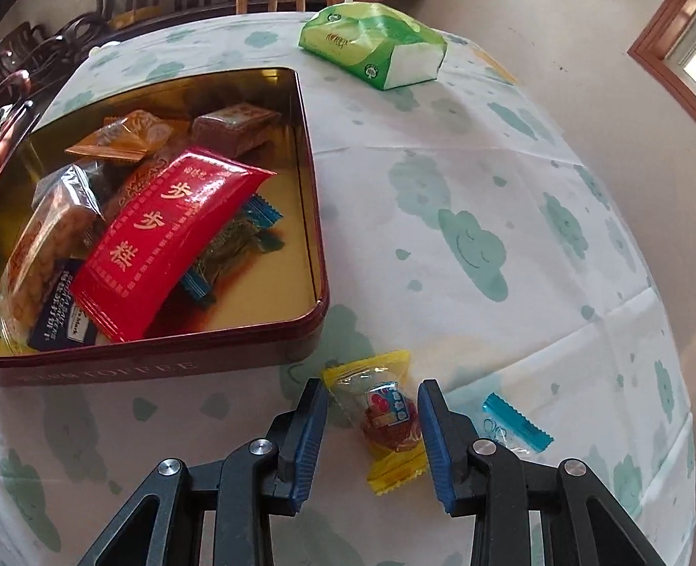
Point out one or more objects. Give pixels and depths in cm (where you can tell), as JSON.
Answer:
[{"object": "red packet", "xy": [166, 232], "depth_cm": 11.8}, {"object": "small blue-wrapped sweet", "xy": [516, 422], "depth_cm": 11.9}, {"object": "red toffee tin", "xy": [313, 248]}, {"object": "cloud-print tablecloth", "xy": [470, 166], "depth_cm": 22.8}, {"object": "blue cracker pack", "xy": [63, 318]}, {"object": "green tissue pack", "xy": [374, 47], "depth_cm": 22.6}]

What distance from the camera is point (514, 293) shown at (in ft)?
0.590

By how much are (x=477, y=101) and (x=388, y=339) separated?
307 millimetres

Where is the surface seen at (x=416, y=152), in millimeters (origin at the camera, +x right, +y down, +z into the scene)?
(51, -102, 222)

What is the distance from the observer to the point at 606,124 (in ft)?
2.169

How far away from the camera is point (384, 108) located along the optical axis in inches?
9.62

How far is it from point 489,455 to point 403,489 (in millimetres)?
74

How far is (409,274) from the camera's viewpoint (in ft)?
0.563

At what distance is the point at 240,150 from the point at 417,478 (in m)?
0.203

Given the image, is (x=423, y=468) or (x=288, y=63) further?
(x=288, y=63)

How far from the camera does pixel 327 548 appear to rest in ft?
0.336

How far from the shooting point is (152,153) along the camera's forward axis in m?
0.152

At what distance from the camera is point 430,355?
5.99 inches

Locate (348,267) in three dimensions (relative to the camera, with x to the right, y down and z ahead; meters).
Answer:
(0.000, -0.008, 0.167)

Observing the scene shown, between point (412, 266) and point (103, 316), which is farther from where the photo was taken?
point (412, 266)

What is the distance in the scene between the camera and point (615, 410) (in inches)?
6.05

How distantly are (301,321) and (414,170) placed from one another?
0.161m

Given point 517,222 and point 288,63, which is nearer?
point 517,222
